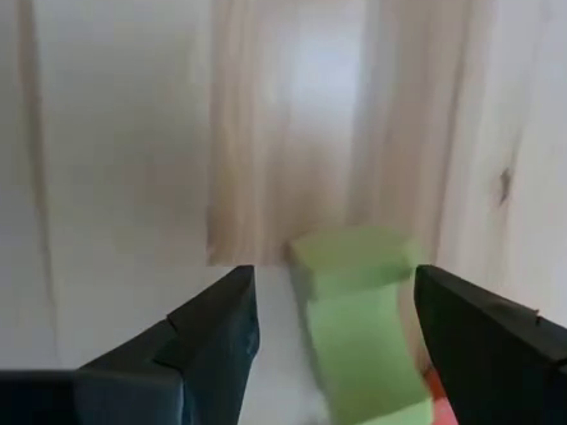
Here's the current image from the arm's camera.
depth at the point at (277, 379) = 14cm
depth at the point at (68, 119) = 11cm
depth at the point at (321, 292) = 11cm
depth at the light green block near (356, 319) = 11cm
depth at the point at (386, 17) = 12cm
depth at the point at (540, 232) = 15cm
